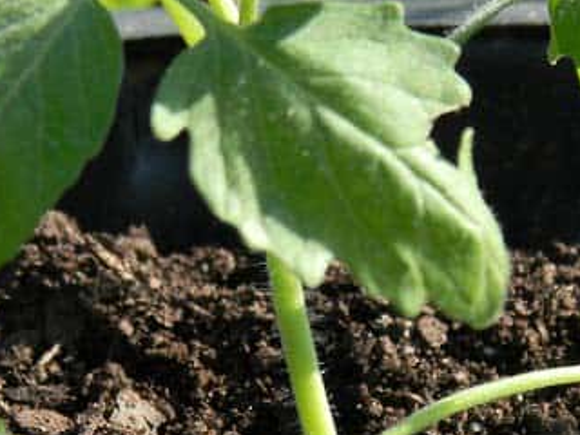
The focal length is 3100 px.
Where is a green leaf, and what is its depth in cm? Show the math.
Position in the image: (338, 151)
Opposite edges: (203, 38), (501, 292)
Size in pixels = √((501 - 203)² + (292 - 38)²) = 392 px
Actual size ≈ 5.6 cm
Depth = focal length × actual size / size in pixels = 3100 × 5.6 / 392 = 44.3 cm
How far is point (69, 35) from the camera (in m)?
0.451
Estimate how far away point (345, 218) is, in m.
0.444
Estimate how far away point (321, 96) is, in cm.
44.8
